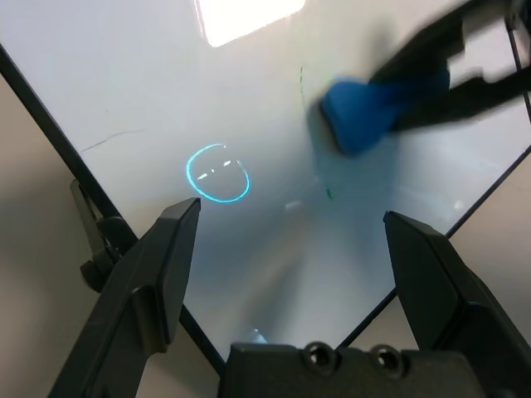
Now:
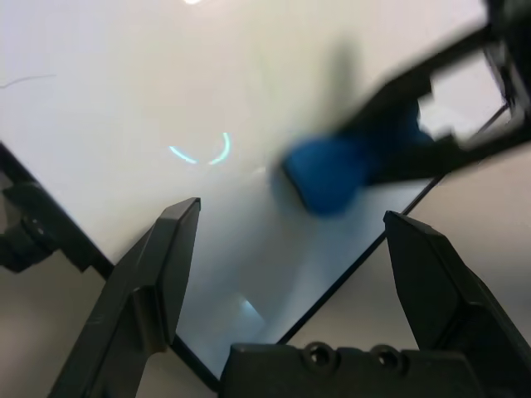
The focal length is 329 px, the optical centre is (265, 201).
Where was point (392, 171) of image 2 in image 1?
moved
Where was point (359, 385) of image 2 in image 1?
on the gripper
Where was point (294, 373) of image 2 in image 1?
on the gripper
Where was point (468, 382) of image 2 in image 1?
on the gripper
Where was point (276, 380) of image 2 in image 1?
on the gripper
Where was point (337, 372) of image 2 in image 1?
on the gripper
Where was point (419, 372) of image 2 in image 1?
on the gripper
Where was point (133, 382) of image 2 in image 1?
on the gripper
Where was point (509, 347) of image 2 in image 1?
on the gripper
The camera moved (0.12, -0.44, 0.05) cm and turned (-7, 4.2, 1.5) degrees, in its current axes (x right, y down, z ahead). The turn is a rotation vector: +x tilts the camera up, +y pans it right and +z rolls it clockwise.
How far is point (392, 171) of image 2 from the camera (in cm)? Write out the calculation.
In image 1: it moved, so can't triangulate
Estimated depth ≈ 16.3 cm
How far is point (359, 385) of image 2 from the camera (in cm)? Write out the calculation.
In image 1: it moves with the camera, so can't triangulate
Estimated depth ≈ 5.6 cm
